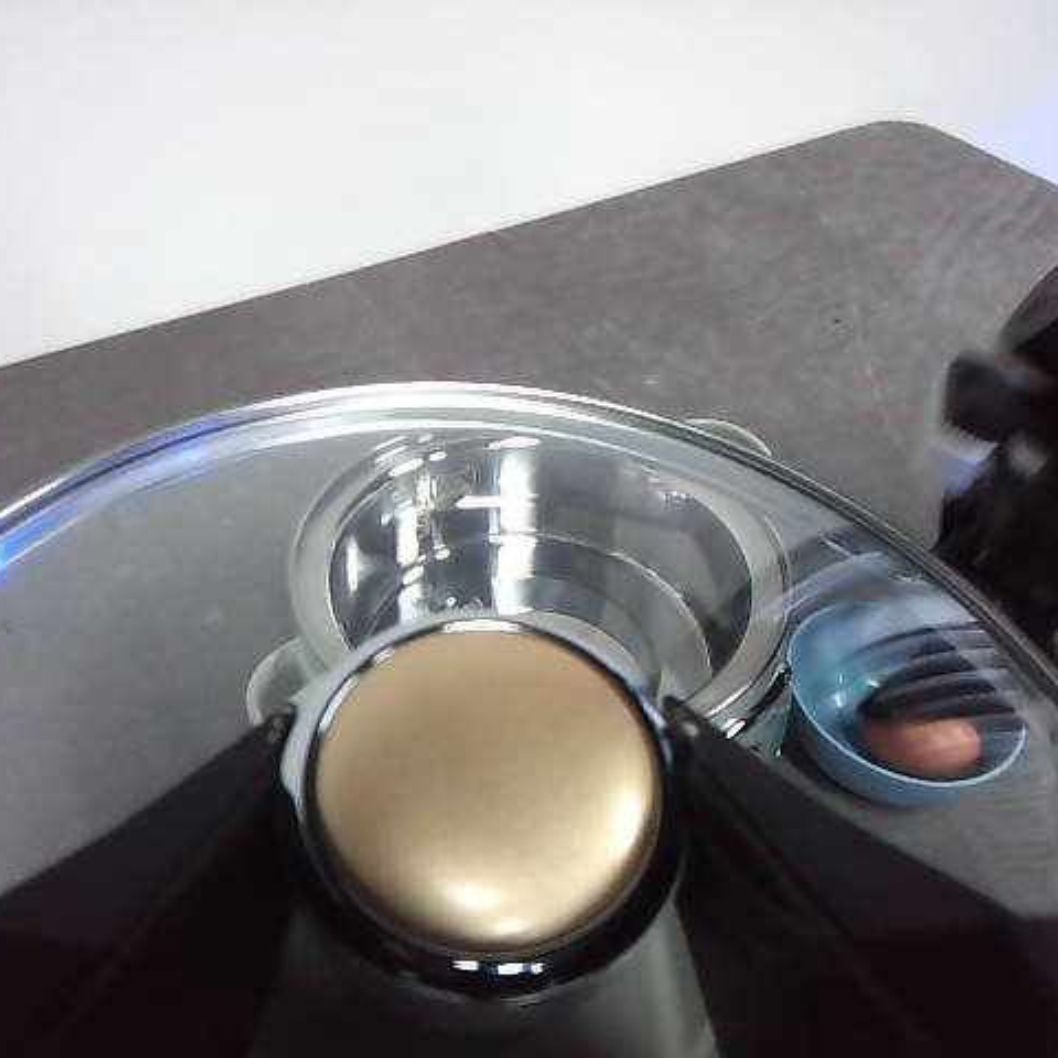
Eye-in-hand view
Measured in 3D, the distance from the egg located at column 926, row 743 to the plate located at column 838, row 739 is 1.7 inches.
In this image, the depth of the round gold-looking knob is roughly 3.9 inches.
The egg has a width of 1.1 inches.
